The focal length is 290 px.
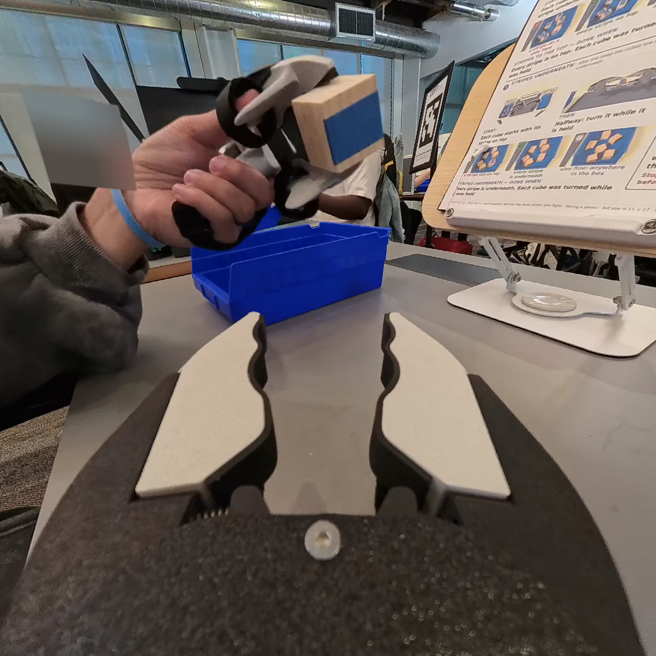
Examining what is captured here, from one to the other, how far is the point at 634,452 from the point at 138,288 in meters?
0.46

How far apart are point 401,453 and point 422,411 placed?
1.5cm

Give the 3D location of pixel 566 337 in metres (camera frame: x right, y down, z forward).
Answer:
(0.272, 0.011, 0.336)

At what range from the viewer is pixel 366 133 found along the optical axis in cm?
18.9

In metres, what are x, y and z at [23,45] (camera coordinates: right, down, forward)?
(-3.471, -3.216, 3.422)

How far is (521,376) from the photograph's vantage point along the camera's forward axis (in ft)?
0.94

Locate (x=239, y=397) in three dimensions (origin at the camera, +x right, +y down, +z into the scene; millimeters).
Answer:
(-25, 19, 81)

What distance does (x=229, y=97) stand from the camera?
0.690 ft

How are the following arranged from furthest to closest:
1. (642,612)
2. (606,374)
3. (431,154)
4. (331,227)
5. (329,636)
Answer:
(431,154) → (331,227) → (606,374) → (642,612) → (329,636)

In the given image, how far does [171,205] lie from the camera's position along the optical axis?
9.46 inches

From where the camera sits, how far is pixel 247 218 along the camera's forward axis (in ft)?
0.83

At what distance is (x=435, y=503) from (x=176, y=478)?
56 millimetres

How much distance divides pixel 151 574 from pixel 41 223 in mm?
335

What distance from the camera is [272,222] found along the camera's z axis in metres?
1.03

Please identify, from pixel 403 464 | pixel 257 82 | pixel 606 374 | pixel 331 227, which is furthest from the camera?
pixel 331 227

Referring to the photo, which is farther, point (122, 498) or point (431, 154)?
point (431, 154)

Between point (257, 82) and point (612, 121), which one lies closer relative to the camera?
point (257, 82)

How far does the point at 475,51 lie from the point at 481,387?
655.7 cm

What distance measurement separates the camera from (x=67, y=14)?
3.45 meters

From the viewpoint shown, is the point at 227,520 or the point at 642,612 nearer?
the point at 227,520

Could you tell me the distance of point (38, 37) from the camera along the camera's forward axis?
3454 mm

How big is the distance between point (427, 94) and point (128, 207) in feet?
4.61

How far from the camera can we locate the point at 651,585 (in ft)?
0.46
